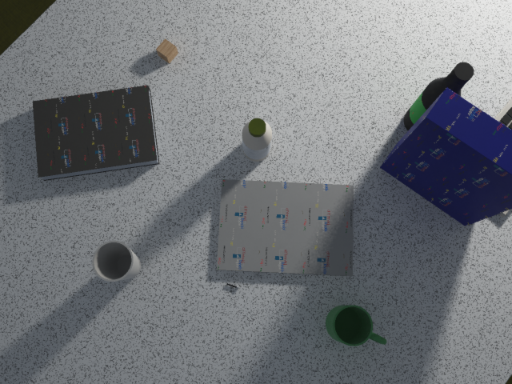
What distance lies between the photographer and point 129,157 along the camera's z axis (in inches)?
39.86

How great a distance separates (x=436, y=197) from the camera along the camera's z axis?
0.988 metres

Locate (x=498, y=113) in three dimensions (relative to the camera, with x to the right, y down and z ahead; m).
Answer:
(0.471, -0.153, 1.059)

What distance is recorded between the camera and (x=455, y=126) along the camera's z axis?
0.764 m

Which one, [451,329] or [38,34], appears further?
[38,34]

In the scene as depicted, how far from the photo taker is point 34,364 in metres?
0.963

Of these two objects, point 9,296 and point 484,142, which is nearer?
point 484,142

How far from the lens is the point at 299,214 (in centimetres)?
101.1

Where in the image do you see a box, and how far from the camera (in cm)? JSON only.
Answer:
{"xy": [456, 160], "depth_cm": 81.7}

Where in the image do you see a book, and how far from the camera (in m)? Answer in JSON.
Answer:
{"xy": [94, 133], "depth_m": 1.022}

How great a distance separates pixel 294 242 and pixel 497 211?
345mm

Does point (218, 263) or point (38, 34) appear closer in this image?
point (218, 263)

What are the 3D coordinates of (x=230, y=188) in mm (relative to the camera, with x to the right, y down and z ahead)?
(-47, -7, 1020)

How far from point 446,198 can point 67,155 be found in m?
0.691

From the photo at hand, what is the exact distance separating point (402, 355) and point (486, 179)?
14.10 inches

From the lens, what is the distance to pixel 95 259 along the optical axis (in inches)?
35.24

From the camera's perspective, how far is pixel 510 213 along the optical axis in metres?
1.026

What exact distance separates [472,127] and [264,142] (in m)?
0.342

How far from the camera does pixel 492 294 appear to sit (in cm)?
99.4
